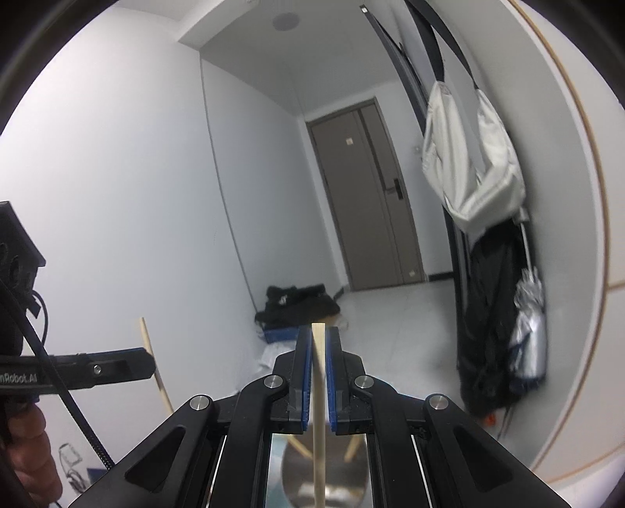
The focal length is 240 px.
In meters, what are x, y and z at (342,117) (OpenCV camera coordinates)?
(0.253, -1.675, 2.223)

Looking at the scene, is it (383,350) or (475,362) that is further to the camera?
(383,350)

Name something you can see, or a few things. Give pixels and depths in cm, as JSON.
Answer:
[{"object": "shiny round metal container", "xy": [300, 474], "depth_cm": 22.3}]

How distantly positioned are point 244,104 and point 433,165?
6.215 ft

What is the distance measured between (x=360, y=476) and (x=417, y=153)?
248.9 centimetres

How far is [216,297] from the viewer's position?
3.973 feet

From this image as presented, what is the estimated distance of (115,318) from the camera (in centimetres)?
69.9

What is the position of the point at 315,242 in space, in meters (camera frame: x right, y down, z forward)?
(-0.043, -0.282, 2.350)

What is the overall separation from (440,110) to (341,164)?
221.8 centimetres

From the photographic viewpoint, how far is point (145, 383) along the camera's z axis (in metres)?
0.751

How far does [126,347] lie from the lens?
2.358 ft

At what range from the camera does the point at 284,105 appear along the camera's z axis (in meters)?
2.182

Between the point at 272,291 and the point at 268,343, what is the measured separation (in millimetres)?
354

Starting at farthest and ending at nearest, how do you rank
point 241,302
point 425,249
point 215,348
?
1. point 425,249
2. point 241,302
3. point 215,348

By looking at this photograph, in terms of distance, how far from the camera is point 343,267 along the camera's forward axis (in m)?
2.726

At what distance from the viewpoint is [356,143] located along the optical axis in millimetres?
2269

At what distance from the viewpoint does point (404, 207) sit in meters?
2.270
